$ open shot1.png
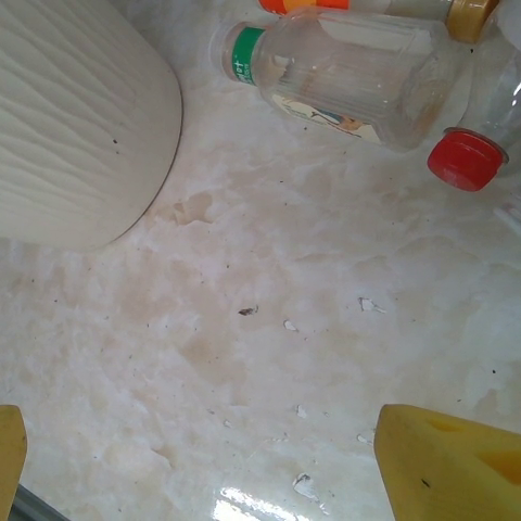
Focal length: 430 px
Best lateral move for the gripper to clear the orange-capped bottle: left.
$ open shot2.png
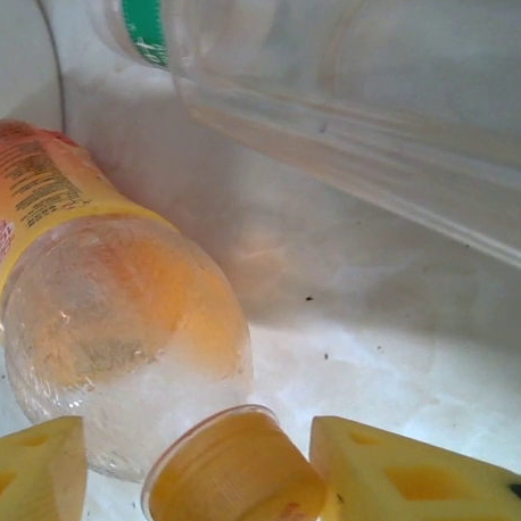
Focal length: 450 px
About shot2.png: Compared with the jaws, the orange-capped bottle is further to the left in the image.
